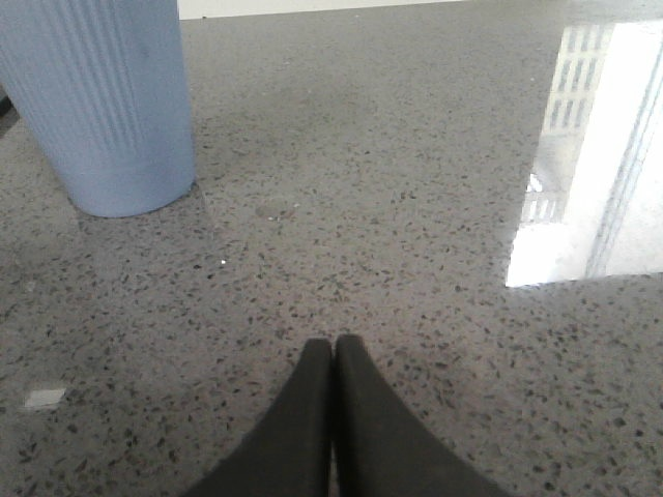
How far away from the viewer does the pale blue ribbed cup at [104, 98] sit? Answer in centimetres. 19.0 centimetres.
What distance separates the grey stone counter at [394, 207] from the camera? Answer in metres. 0.227 metres.
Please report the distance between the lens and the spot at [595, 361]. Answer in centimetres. 15.6 centimetres.
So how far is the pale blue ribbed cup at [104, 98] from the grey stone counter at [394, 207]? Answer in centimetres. 12.4 centimetres.
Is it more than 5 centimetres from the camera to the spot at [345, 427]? Yes.
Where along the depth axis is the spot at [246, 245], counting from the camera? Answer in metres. 0.208 metres.
